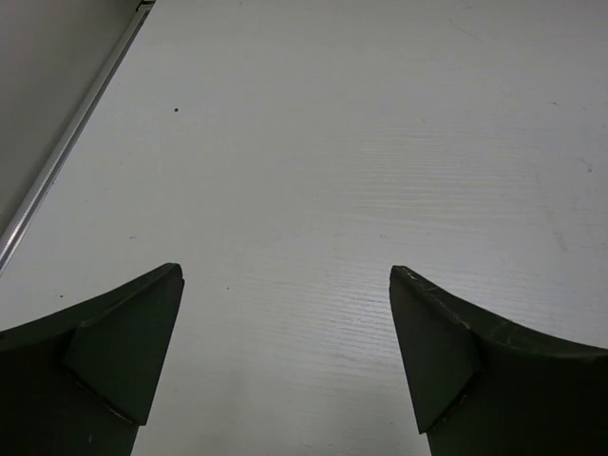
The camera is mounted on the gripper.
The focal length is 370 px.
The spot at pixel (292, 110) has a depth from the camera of 0.302 m.
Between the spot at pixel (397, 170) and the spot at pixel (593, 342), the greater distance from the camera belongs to the spot at pixel (397, 170).
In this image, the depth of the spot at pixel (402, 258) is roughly 0.229 m.
